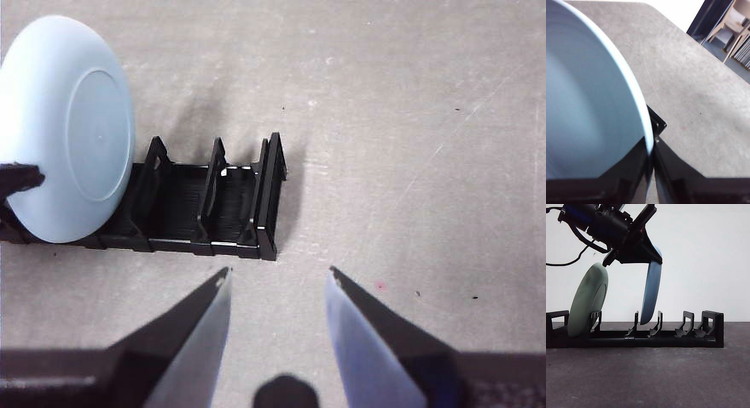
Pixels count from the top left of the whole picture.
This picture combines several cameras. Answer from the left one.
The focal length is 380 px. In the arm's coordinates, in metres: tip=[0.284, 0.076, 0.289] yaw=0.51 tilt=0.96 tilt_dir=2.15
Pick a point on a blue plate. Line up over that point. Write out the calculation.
Blue plate: at (73, 173)
Where the gripper would land: (305, 401)
Gap right in the image ≈ -0.181 m
Gap up in the image ≈ 0.151 m
Image right, in the arm's axes = (cos(yaw), sin(yaw)) = (cos(0.51), sin(0.51)) = (0.873, 0.488)
Image up, in the arm's axes = (-sin(yaw), cos(yaw)) = (-0.488, 0.873)
Move = gap right × image right + gap up × image up = -0.181 × (0.873, 0.488) + 0.151 × (-0.488, 0.873) = (-0.232, 0.043) m
New position = tip + move = (0.284, 0.076) + (-0.232, 0.043) = (0.052, 0.119) m
Distance to move = √((-0.232)² + 0.043²) = 0.236 m
Lined up before the move (within 0.02 m)? 0.236 ≥ 0.02, so no
